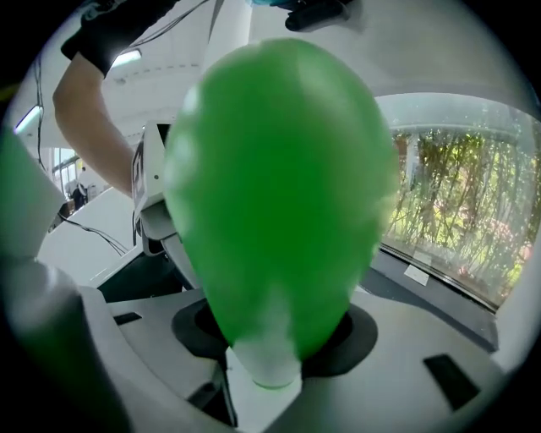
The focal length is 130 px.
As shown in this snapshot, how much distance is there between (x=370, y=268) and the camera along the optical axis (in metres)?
0.174

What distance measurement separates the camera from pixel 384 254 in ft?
0.640
